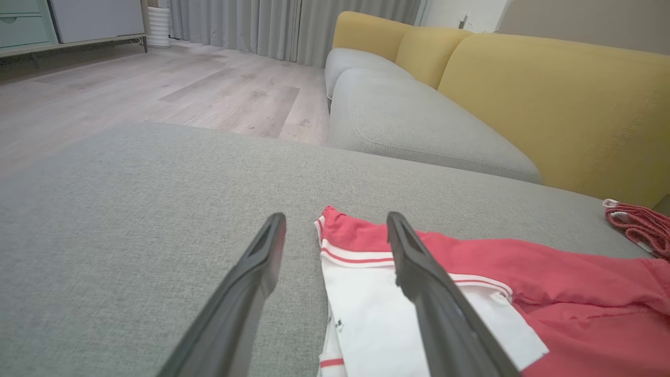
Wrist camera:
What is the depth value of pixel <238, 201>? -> 10.4 in
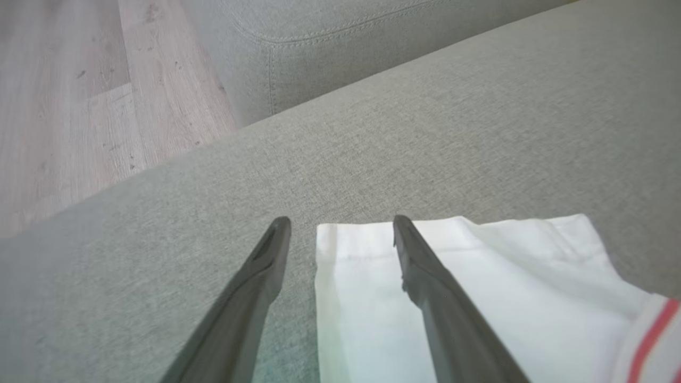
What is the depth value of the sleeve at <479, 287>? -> 4.3 in
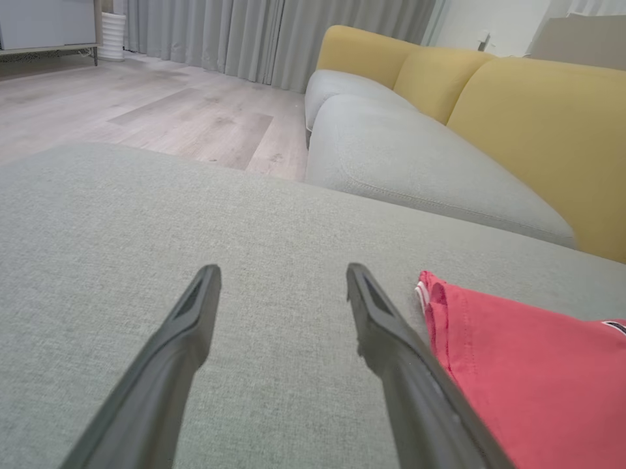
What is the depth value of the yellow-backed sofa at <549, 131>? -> 37.6 in
